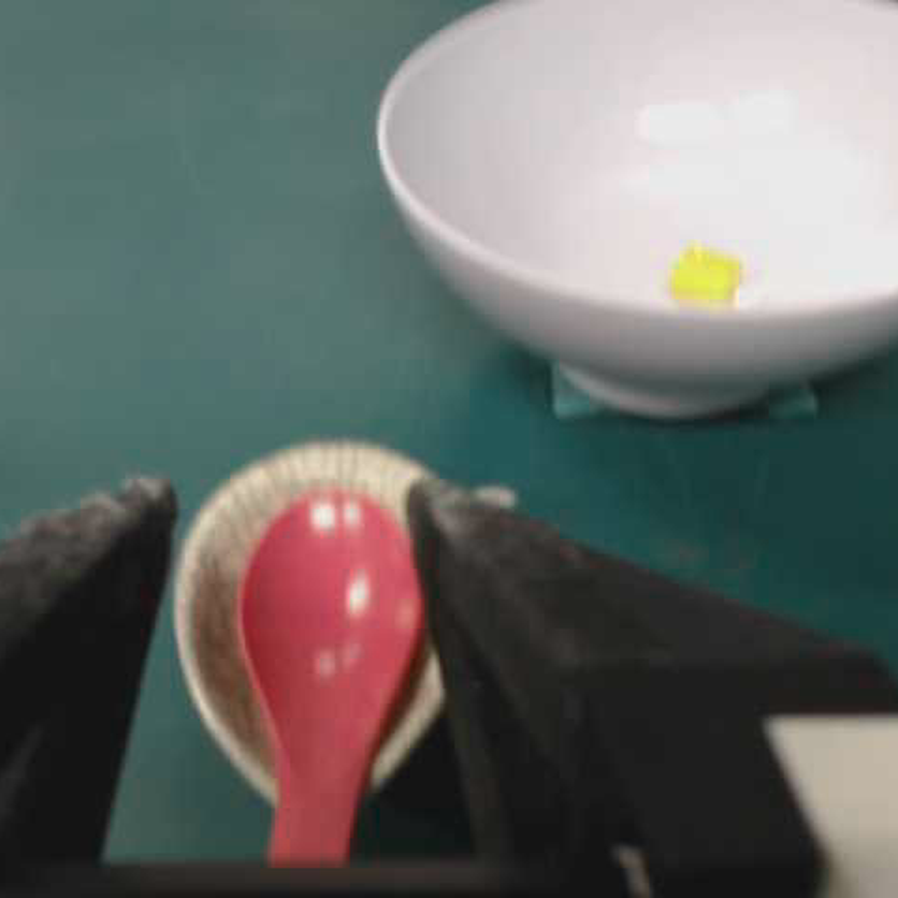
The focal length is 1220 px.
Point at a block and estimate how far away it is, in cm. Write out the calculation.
Location: (706, 274)
Opposite edges: (670, 270), (740, 282)
Size in pixels = sqrt((740 - 670)**2 + (282 - 270)**2) = 71 px
Physical size ~ 1.8 cm
Distance = focal length * physical size / size in pixels = 1220 * 1.8 / 71 = 30.9 cm
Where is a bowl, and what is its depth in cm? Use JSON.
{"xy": [470, 208], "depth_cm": 32.4}
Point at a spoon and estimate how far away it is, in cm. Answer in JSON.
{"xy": [328, 637], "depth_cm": 24.0}
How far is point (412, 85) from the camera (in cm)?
31.6
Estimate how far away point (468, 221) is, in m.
0.32
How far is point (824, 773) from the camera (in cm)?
7.7
